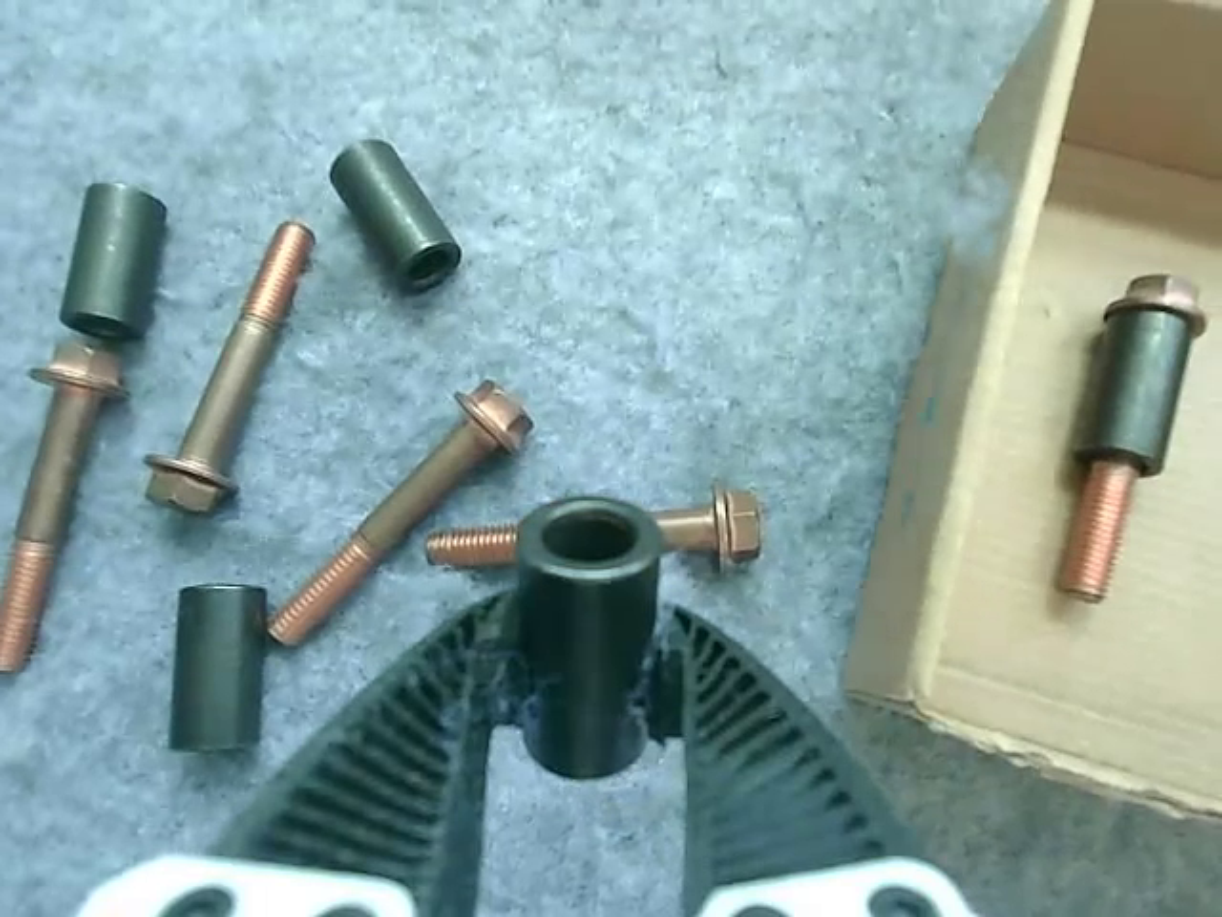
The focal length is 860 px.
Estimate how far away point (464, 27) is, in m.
0.23
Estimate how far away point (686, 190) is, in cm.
22.1
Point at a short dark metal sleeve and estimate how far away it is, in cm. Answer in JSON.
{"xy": [222, 629], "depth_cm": 18.2}
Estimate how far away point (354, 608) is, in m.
0.20
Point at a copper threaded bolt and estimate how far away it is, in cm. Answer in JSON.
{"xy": [493, 425], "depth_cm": 19.1}
